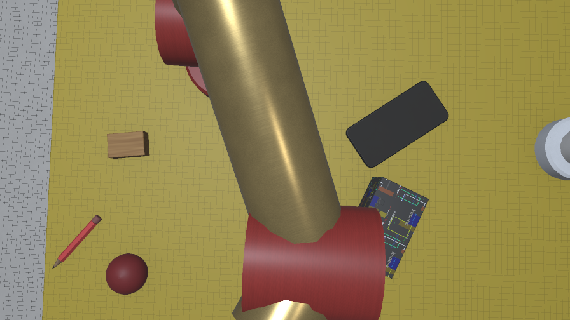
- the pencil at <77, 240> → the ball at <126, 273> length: 4 in
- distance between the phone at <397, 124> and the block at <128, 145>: 16 in
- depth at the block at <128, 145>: 25 in
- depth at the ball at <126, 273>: 23 in
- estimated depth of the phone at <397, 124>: 25 in
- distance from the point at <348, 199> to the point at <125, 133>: 13 in
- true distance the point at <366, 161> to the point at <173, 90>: 12 in
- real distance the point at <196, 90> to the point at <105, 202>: 9 in
